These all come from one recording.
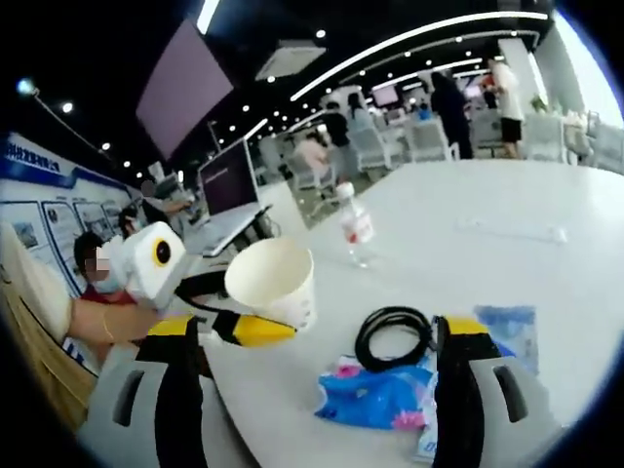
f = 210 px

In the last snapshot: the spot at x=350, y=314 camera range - 13 inches
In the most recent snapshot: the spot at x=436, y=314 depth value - 10 inches
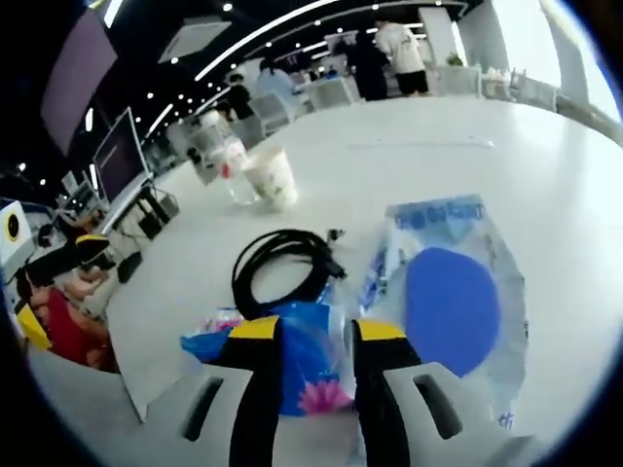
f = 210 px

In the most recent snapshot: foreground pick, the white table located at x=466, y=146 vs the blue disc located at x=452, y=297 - The blue disc
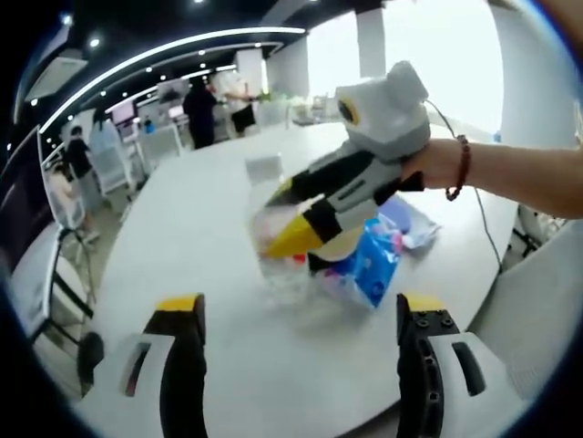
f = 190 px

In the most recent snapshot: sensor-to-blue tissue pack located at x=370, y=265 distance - 9 inches
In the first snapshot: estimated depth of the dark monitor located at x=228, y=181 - 27 inches
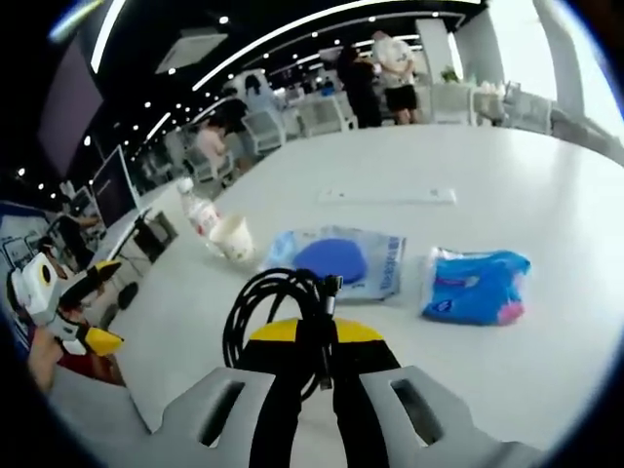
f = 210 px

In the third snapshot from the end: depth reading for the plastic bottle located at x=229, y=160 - 12 inches
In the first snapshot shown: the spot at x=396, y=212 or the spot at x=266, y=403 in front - The spot at x=266, y=403
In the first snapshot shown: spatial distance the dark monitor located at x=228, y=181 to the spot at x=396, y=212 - 23 inches
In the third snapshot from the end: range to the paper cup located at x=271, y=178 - 10 inches
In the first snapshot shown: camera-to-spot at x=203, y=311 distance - 6 inches
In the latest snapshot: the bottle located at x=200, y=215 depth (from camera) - 13 inches
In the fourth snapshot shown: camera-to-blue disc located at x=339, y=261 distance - 11 inches
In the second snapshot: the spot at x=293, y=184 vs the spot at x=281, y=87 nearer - The spot at x=293, y=184
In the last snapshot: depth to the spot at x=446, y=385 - 5 inches
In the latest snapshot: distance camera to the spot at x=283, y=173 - 26 inches
